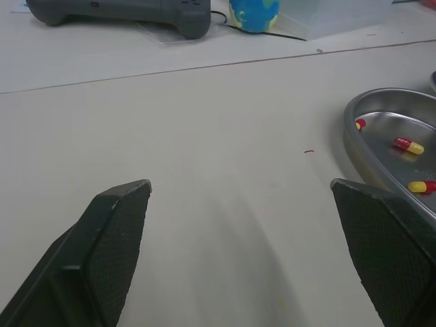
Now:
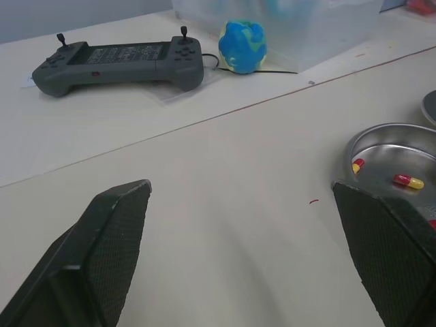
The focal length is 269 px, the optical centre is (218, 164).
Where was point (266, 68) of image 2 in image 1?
[275, 31]
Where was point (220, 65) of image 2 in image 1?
[228, 22]
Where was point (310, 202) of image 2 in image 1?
[305, 152]
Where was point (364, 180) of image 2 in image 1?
[363, 140]
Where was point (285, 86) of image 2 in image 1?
[293, 50]
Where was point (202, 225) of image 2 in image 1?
[191, 157]
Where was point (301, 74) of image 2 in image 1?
[310, 42]
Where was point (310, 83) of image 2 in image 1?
[318, 51]
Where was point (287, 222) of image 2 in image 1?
[280, 165]
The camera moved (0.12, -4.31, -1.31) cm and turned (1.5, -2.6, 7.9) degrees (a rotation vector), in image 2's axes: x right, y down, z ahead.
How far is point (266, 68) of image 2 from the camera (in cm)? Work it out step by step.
Same point in image 1: (275, 31)
Lens distortion: small
Corrected for the turn = (275, 31) rotated by (-1.5, 2.6, -7.9) degrees = (269, 31)
Disparity in y = 31 - 68 = -37 px
Pixels from centre = 31 - 164 = -133 px
Depth = (focal length * move down - pixels from centre * move ahead) / disparity = (269 * (-4.31) - (-133) * (-1.31)) / (-37) = (-1159.39 - 174.23) / (-37) = -1333.62 / (-37) = 36.0 cm
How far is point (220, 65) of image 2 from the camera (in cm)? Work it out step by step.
Same point in image 1: (228, 22)
Lens distortion: small
Corrected for the turn = (228, 22) rotated by (-1.5, 2.6, -7.9) degrees = (221, 30)
Disparity in y = 30 - 65 = -35 px
Pixels from centre = 30 - 164 = -134 px
Depth = (focal length * move down - pixels from centre * move ahead) / disparity = (269 * (-4.31) - (-134) * (-1.31)) / (-35) = (-1159.39 - 175.54) / (-35) = -1334.93 / (-35) = 38.1 cm
